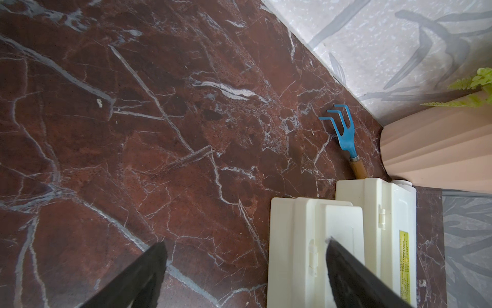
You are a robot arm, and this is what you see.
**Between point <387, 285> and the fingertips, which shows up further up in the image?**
the fingertips

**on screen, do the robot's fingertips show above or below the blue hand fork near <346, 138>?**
below

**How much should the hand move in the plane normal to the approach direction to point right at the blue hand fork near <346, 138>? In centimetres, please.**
20.8 right, 4.7 down

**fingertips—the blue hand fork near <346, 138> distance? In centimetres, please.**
34.1

